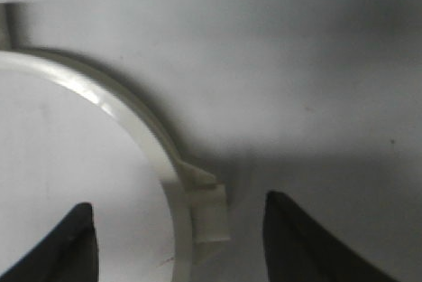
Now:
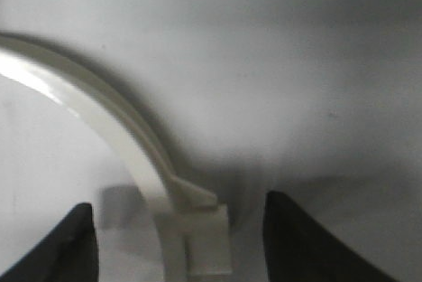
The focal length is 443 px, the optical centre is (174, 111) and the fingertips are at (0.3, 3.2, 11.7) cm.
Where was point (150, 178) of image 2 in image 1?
[163, 164]
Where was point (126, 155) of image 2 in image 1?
[144, 145]
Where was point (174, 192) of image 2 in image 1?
[182, 175]
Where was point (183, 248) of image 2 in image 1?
[190, 221]
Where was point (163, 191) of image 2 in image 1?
[174, 175]
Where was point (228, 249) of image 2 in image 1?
[226, 220]
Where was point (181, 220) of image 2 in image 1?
[188, 198]
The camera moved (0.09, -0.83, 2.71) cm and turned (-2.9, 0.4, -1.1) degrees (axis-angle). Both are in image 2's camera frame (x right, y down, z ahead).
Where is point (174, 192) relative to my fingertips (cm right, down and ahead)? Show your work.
Same point in image 1: (182, 175)
Lens distortion: small
Corrected for the turn = (182, 175) rotated by (2.9, -0.4, 1.1) degrees = (178, 152)
Parallax in y = 152 - 192 = -40 px
Pixels from centre = 152 - 111 = 41 px
Depth = (focal length × move down - pixels from centre × move ahead) / parallax = (443 × (-0.83) - 41 × 2.71) / (-40) = (-367.69 - 111.11) / (-40) = -478.8 / (-40) = 12.0 cm
Right of the camera = (x - centre x) × depth / focal length = (174 - 174) × 12.0 / 443 = 0.0 cm
Down from the camera = (y - centre y) × depth / focal length = (192 - 111) × 12.0 / 443 = 2.2 cm
Offset = (right, down, depth) - fingertips = (0.0, 2.2, 12.0) - (0.3, 3.2, 11.7) = (-0.3, -1.0, 0.3) cm
Between the fingers? maybe
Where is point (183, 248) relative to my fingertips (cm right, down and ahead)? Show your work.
Same point in image 1: (190, 221)
Lens distortion: small
Corrected for the turn = (190, 221) rotated by (2.9, -0.4, 1.1) degrees = (185, 198)
Parallax in y = 198 - 248 = -50 px
Pixels from centre = 198 - 111 = 87 px
Depth = (focal length × move down - pixels from centre × move ahead) / parallax = (443 × (-0.83) - 87 × 2.71) / (-50) = (-367.69 - 235.77) / (-50) = -603.46 / (-50) = 12.1 cm
Right of the camera = (x - centre x) × depth / focal length = (183 - 174) × 12.1 / 443 = 0.2 cm
Down from the camera = (y - centre y) × depth / focal length = (248 - 111) × 12.1 / 443 = 3.7 cm
Offset = (right, down, depth) - fingertips = (0.2, 3.7, 12.1) - (0.3, 3.2, 11.7) = (-0.1, 0.5, 0.4) cm
Between the fingers? yes
